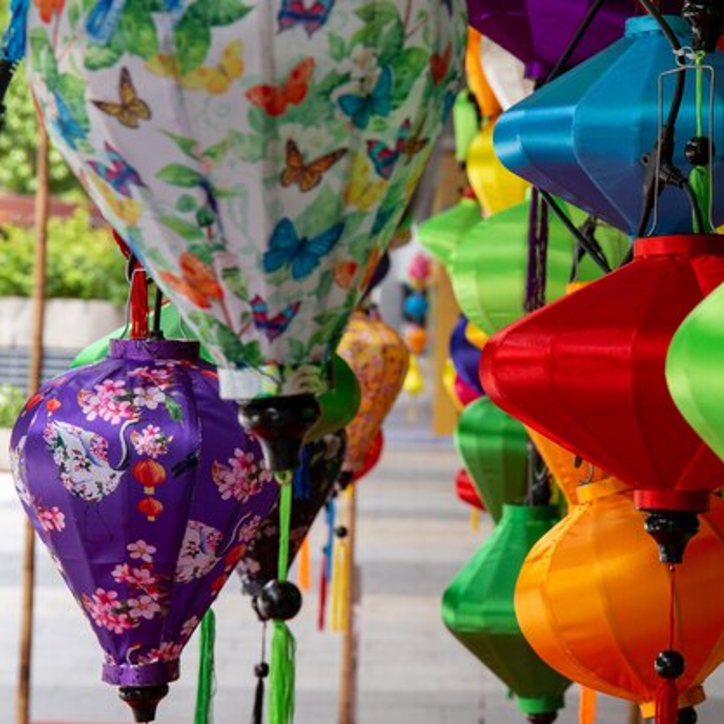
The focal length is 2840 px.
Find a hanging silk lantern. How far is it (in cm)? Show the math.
Position in the image: (129, 518)
Endpoints: (129, 341), (153, 716)
Apparent size = √((153 - 129)² + (716 - 341)²) = 376 px
True size ≈ 39.0 cm
Distance = focal length × true size / apparent size = 2840 × 39.0 / 376 = 294.6 cm
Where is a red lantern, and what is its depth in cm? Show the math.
Position in the image: (620, 377)
Endpoints: (606, 276), (665, 561)
Apparent size = √((665 - 606)² + (561 - 276)²) = 291 px
True size ≈ 27.1 cm
Distance = focal length × true size / apparent size = 2840 × 27.1 / 291 = 264.5 cm
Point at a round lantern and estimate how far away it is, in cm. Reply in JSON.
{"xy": [624, 129], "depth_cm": 276.9}
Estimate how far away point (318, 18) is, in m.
2.348
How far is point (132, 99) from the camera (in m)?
2.345
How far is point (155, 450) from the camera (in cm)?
291.5
